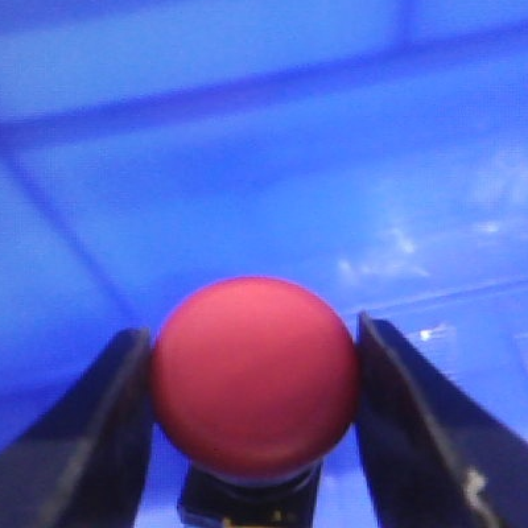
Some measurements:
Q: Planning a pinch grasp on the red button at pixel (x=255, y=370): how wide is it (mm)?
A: 33 millimeters
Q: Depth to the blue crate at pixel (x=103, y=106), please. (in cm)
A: 10.7 centimeters
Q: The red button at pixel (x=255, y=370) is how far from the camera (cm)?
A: 10.0 centimeters
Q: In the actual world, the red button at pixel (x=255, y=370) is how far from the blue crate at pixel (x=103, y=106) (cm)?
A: 4.9 centimeters
